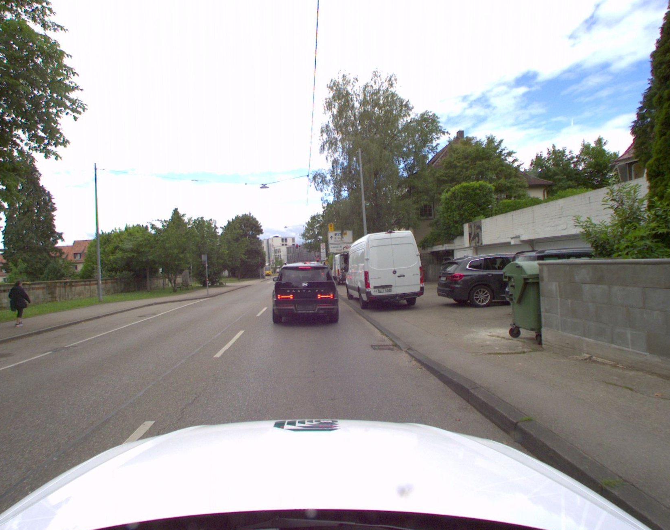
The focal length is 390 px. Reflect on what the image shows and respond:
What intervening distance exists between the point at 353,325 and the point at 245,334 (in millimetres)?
2987

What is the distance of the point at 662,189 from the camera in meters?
6.47

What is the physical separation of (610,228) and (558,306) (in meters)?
1.93

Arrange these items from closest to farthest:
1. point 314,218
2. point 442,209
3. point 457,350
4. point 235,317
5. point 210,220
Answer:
point 457,350 → point 235,317 → point 442,209 → point 210,220 → point 314,218

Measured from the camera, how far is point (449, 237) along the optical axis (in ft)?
87.2

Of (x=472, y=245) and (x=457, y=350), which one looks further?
(x=472, y=245)

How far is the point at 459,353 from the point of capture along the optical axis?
22.1ft

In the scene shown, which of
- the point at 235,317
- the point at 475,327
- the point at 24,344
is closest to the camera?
the point at 475,327

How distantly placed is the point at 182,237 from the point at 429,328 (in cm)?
2654

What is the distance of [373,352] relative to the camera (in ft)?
23.9

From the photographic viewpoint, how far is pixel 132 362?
6521mm

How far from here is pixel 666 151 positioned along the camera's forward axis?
688cm

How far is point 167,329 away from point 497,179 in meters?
25.1

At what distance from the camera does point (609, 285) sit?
534cm

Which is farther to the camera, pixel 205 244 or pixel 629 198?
pixel 205 244

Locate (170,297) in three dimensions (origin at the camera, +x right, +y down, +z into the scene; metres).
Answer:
(-11.44, 2.19, 26.11)

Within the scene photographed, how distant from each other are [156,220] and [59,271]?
1443 centimetres

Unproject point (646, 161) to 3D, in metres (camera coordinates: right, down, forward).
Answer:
(5.15, -1.70, 7.10)

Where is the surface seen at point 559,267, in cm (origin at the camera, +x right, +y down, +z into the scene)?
(335, 4, 629)

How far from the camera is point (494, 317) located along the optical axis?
10.6m

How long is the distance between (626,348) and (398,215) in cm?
2491

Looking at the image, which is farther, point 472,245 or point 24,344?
point 472,245

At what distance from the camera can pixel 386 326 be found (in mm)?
10128
